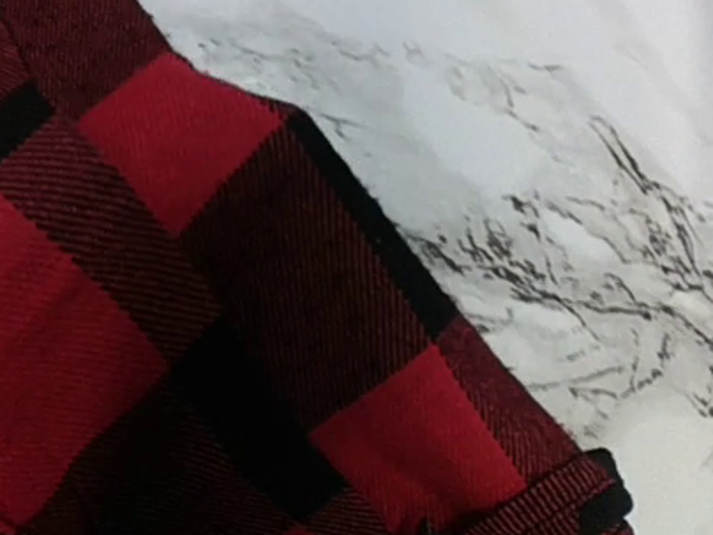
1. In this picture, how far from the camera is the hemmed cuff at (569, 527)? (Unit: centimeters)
9.5
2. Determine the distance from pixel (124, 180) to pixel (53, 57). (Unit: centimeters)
3.0
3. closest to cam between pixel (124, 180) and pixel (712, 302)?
pixel (124, 180)
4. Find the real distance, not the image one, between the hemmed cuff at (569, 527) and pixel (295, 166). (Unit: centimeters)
7.7
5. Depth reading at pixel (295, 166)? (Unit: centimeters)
9.9
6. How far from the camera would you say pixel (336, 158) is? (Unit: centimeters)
10.2
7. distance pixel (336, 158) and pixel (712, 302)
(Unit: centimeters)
9.7
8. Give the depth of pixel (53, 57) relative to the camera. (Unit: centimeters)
9.8
